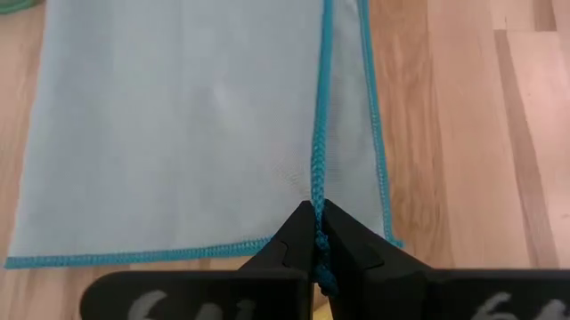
The surface at (223,291) appears at a camera distance of 35 mm.
The camera's distance to the surface at (419,248) comes out to 160 mm.
From the viewpoint of this photo, the surface at (424,225) is 163 mm away.
The surface at (52,172) lies at roughly 163 mm from the camera.
The estimated depth of the surface at (190,148) from the camera is 169 mm.
From the lens, the surface at (268,22) is about 188 mm away.
The z-distance from the camera to the surface at (433,234) is 162 mm.
